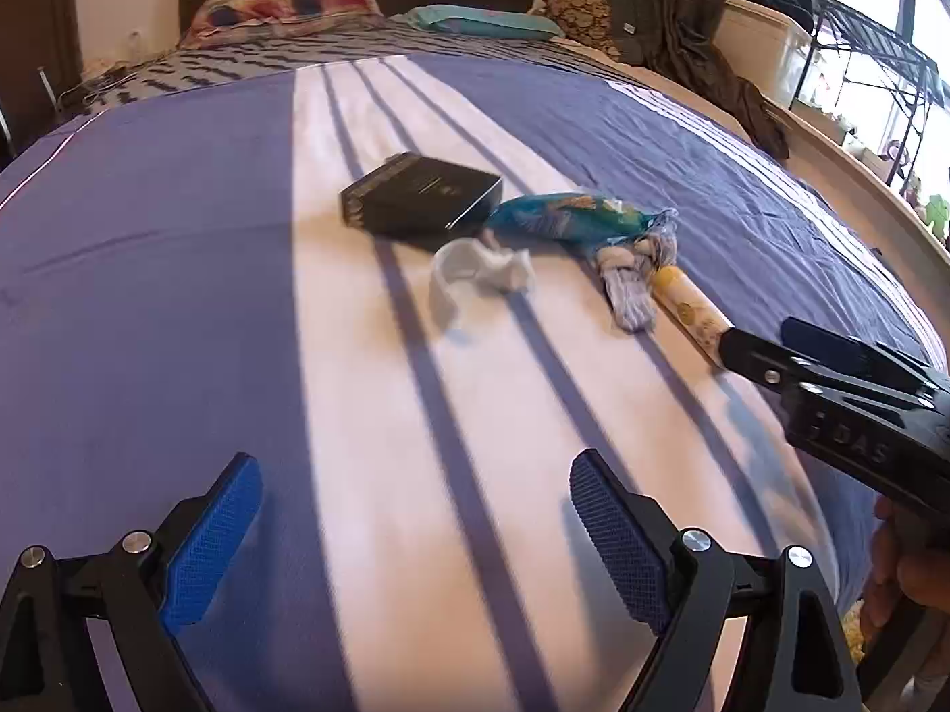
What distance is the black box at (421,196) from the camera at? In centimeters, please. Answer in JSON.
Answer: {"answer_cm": 21.6}
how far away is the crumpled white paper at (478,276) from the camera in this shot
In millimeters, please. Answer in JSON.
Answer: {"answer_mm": 197}
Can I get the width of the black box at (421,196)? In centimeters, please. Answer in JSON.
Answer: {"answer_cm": 7.9}
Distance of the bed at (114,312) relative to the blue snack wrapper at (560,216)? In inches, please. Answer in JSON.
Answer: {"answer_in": 9.6}
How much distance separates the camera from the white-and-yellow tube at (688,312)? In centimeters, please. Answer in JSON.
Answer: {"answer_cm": 17.2}
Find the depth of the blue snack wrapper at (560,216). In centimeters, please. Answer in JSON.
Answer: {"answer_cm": 20.6}
